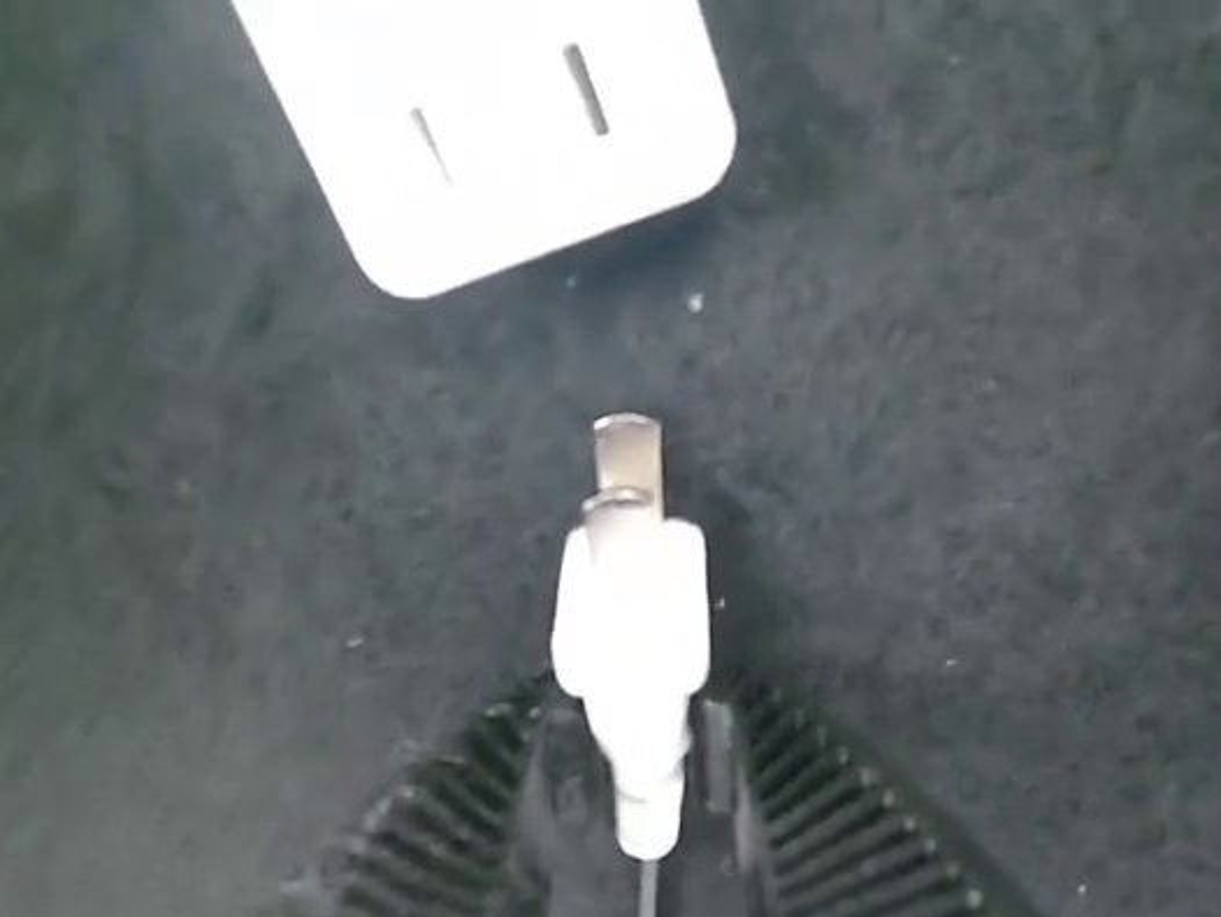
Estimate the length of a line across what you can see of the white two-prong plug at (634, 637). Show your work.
Real size: about 1.6 cm
Edge pixels: (551, 637), (709, 637)
Size in the image = 709 - 551 = 158 px
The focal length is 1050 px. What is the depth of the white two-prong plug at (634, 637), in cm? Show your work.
Depth = focal length * real size / size in the image = 1050 * 1.6 / 158 = 10.6 cm
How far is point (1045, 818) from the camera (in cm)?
12.6
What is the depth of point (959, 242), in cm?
9.7
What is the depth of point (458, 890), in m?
0.09
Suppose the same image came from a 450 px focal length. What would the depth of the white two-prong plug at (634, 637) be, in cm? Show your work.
Depth = focal length * real size / size in the image = 450 * 1.6 / 158 = 4.6 cm
